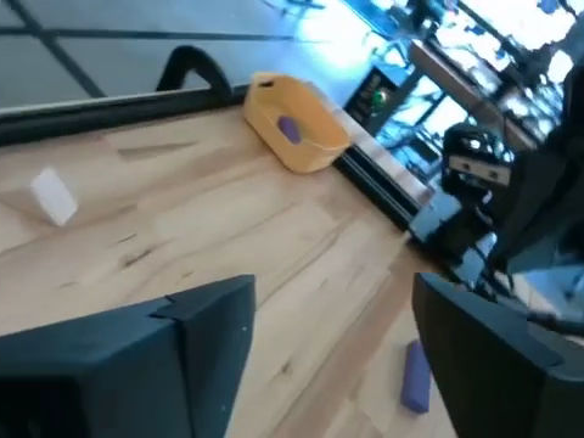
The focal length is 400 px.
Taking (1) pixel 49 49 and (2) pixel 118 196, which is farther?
(1) pixel 49 49

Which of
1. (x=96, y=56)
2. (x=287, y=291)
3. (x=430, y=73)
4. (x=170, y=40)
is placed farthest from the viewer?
(x=170, y=40)

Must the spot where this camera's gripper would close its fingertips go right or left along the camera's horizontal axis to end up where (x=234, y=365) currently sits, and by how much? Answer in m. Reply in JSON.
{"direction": "left", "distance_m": 0.024}

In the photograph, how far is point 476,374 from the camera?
0.074m

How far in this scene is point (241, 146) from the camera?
1.703 ft

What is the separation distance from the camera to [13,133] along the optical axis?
0.340 metres

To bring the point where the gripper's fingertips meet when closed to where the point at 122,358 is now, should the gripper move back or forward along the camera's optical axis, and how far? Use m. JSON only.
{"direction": "back", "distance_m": 0.057}

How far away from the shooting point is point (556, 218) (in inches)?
8.02

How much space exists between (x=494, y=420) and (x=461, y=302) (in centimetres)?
2.3

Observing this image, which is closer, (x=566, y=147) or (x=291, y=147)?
(x=566, y=147)

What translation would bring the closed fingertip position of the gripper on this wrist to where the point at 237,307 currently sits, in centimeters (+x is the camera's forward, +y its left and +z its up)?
(-2.0, 2.4, 0.0)

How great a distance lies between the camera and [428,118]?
9.314 ft

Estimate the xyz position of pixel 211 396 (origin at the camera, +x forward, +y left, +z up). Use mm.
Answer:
(73, 15, -33)

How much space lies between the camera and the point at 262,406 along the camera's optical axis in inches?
12.06

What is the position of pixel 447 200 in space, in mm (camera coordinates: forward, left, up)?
(685, -271, 33)

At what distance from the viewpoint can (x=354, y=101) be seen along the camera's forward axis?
257.5 centimetres

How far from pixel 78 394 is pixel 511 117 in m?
1.918

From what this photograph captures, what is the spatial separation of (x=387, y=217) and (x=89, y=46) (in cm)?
194.2

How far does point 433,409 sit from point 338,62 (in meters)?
3.726

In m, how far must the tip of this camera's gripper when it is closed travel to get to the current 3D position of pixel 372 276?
0.390

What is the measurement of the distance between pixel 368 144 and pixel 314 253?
1.155 ft

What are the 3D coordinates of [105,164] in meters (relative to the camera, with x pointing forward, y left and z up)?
(0.383, 0.180, 0.052)

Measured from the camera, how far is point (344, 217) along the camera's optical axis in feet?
1.767

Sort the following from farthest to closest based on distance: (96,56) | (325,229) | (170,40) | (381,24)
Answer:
(381,24), (170,40), (96,56), (325,229)

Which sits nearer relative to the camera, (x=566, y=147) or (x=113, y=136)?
(x=566, y=147)

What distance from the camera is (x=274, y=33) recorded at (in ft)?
10.977

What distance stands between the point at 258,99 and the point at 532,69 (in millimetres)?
1721
